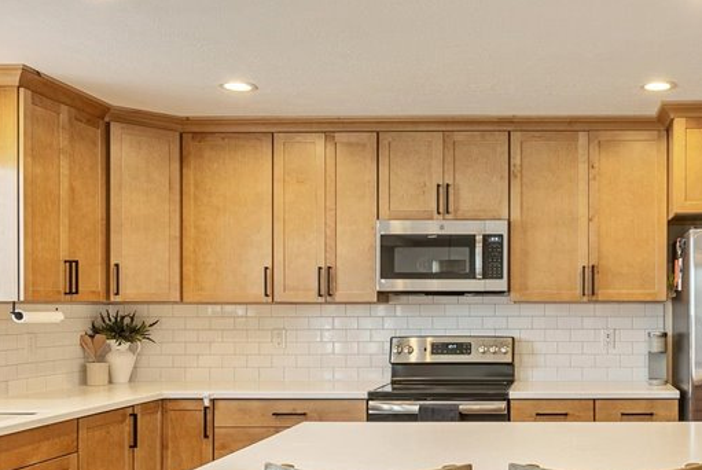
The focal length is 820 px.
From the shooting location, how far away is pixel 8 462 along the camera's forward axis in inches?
133

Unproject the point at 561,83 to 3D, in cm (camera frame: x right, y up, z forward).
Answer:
(100, 72, 386)

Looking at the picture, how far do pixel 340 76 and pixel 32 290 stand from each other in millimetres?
1726

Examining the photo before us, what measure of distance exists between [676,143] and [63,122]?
122 inches

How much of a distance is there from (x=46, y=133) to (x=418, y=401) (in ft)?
7.22

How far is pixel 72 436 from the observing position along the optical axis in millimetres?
3824

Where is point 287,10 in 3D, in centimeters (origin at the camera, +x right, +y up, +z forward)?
(-20, 79, 314)

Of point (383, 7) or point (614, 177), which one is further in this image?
point (614, 177)

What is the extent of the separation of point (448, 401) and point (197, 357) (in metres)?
1.74

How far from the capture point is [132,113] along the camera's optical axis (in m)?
4.88

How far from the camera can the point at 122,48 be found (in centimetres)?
373

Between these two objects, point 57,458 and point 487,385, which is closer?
point 57,458

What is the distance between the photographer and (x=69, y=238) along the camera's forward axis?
4467 mm

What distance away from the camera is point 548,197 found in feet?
15.0

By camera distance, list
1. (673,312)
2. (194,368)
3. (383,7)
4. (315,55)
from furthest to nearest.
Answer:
(194,368) > (673,312) > (315,55) > (383,7)

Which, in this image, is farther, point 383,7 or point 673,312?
point 673,312

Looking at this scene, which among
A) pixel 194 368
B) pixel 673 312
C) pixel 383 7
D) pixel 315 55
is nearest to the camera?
pixel 383 7

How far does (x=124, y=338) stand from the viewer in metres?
5.10

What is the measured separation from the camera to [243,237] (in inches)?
194

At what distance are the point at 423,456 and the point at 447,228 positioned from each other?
94.7 inches

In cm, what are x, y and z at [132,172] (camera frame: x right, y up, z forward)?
(-115, 32, 489)

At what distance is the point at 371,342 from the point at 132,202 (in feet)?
5.03

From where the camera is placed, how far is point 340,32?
3.35 meters
